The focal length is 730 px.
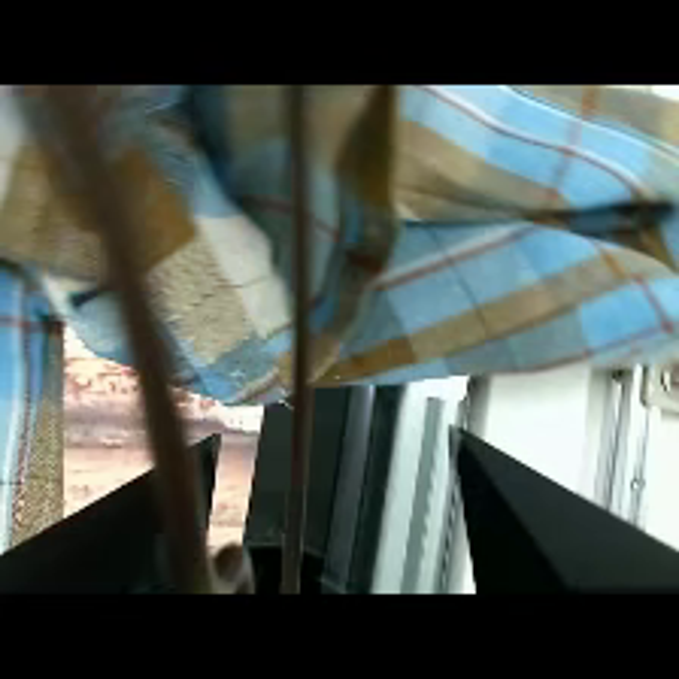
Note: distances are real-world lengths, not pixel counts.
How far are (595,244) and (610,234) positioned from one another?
42 mm

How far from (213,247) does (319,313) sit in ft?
0.154

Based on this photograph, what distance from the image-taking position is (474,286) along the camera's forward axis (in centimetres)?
29.2

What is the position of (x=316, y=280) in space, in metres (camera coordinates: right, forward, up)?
(0.000, 0.279, 0.027)

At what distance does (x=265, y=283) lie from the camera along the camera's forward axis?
26.8cm

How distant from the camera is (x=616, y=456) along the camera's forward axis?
383 millimetres

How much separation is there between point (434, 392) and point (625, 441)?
0.393ft

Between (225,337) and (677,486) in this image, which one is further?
(677,486)

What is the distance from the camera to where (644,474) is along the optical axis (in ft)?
1.279

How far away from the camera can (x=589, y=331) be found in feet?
0.980

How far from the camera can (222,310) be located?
0.259 metres

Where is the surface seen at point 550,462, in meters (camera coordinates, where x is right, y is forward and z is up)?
(0.118, 0.367, -0.056)

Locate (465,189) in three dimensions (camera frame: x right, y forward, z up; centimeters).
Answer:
(6.3, 31.1, 6.9)

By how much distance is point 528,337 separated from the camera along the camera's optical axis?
29.2 centimetres

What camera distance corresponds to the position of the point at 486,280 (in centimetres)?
29.4

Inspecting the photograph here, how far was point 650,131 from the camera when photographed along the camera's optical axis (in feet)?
1.119

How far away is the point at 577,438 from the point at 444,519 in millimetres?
87

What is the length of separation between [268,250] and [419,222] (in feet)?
0.227

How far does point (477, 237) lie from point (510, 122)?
0.201ft
